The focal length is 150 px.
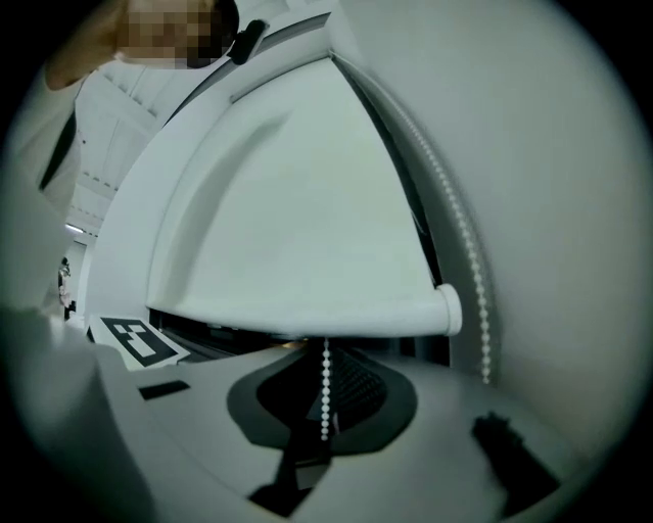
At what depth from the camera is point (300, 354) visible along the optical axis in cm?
8.2

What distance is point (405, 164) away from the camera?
17.4 centimetres

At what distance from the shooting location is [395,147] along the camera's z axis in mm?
186

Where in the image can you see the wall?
[572, 255]

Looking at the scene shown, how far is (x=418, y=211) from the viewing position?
15.3cm
